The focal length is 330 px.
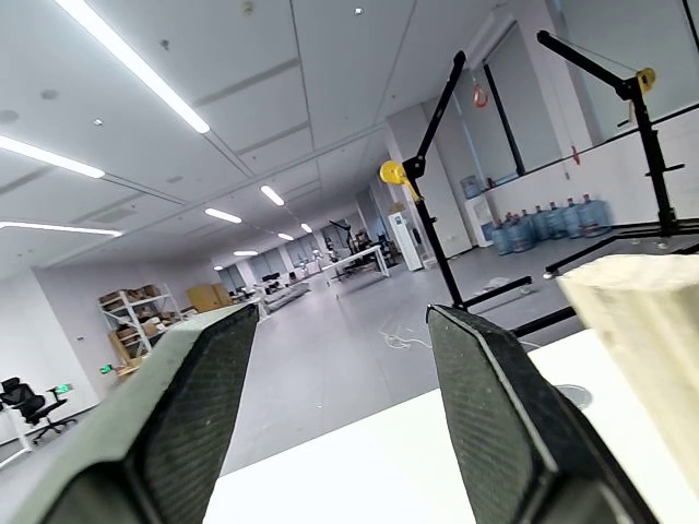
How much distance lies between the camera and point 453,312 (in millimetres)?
88

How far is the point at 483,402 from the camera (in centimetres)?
6.6

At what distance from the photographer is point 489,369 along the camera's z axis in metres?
0.063

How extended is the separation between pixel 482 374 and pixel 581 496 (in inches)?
0.95

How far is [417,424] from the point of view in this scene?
18.00 inches

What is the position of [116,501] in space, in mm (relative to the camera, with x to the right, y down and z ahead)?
(-35, 32, 49)

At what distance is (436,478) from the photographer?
13.96 inches

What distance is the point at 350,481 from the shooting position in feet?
1.315

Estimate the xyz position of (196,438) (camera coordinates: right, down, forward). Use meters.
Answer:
(-0.029, 0.029, 0.064)

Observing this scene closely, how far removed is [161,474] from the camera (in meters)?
0.055

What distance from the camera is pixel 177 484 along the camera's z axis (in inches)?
2.31

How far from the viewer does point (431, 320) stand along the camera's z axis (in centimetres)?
10.1

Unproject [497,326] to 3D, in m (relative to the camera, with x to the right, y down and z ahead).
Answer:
(0.033, 0.009, 0.074)
